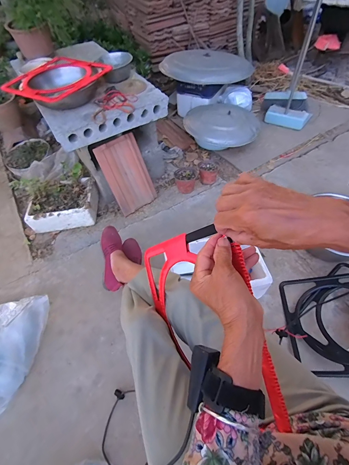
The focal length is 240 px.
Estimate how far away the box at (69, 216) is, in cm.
120.1
